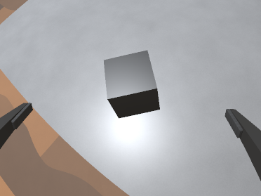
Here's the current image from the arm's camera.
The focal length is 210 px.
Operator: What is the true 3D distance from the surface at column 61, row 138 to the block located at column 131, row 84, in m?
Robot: 0.075 m.
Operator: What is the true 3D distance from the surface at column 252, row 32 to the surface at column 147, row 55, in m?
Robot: 0.118 m.
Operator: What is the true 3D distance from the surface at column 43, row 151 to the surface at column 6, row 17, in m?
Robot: 0.230 m.
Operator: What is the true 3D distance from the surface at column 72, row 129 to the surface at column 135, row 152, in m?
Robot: 0.054 m.
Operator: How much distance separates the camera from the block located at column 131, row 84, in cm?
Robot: 13.5 cm.
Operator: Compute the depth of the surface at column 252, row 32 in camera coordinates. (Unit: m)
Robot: 0.177 m.
